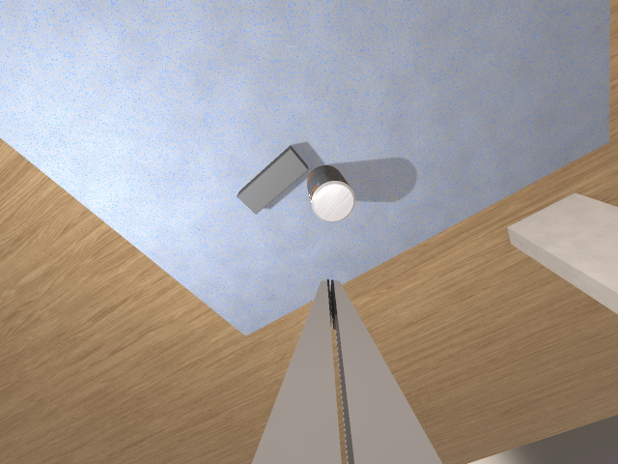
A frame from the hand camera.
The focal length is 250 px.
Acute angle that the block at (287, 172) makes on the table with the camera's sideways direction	39 deg
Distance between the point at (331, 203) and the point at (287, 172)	11 centimeters
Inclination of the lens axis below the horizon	61 deg
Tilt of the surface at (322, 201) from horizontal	0 deg
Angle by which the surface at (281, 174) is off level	0 deg
